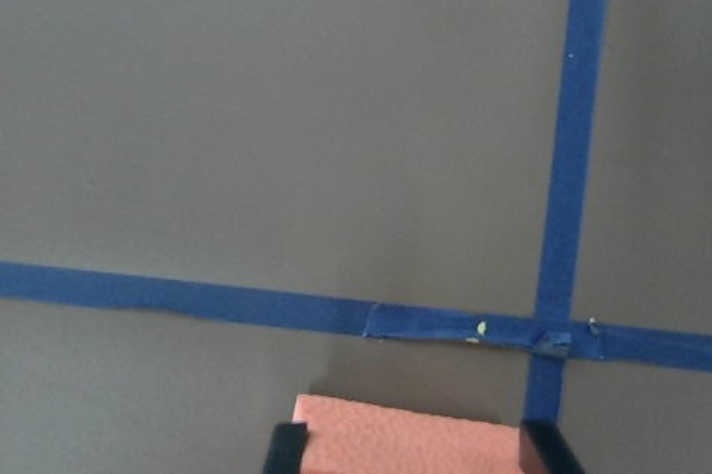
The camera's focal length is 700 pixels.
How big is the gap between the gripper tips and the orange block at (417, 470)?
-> 1.1 cm
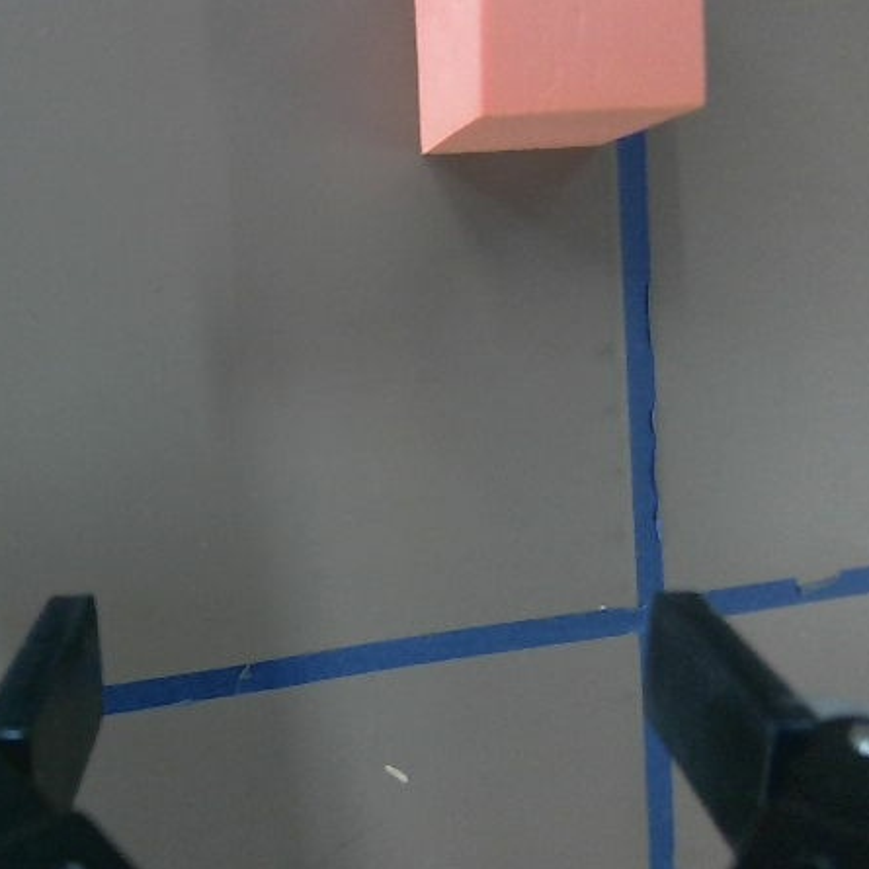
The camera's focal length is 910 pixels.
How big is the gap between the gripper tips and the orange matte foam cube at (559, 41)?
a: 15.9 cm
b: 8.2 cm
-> a
